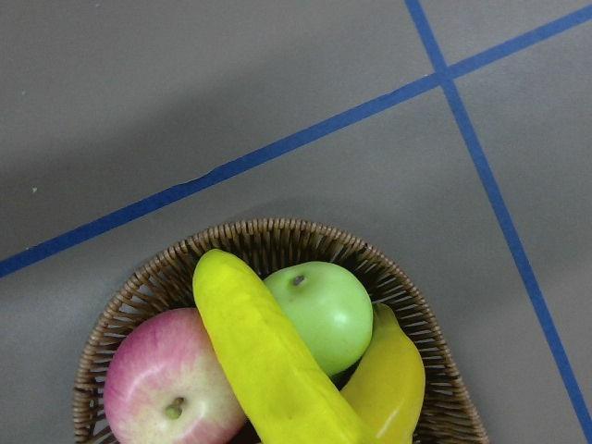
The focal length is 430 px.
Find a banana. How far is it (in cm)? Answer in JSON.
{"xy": [385, 388], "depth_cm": 21.9}
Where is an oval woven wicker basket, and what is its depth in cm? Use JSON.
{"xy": [270, 244], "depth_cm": 27.5}
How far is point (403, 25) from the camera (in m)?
0.304
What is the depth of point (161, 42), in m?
0.287
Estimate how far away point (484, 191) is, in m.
0.316
